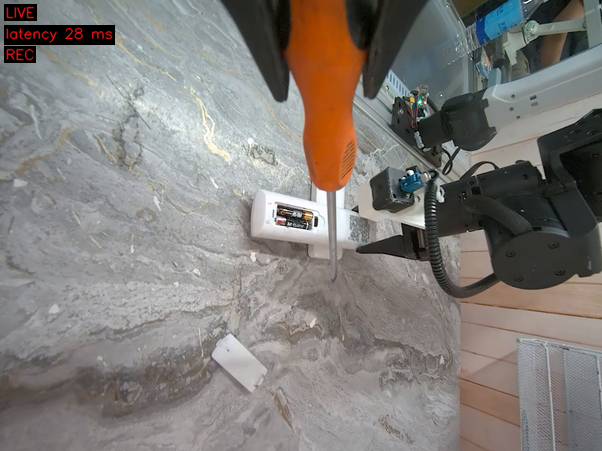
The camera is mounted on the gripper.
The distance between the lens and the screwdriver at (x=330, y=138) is 9.1 cm.
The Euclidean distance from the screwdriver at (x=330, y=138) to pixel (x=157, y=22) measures 27.1 cm.
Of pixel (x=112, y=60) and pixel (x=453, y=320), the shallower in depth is pixel (x=112, y=60).
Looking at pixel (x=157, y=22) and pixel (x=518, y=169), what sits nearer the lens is pixel (x=518, y=169).
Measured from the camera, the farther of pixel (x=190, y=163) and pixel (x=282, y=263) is pixel (x=282, y=263).
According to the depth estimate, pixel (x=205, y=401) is 25.0 cm from the camera.
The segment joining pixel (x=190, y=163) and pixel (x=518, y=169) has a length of 32.2 cm.
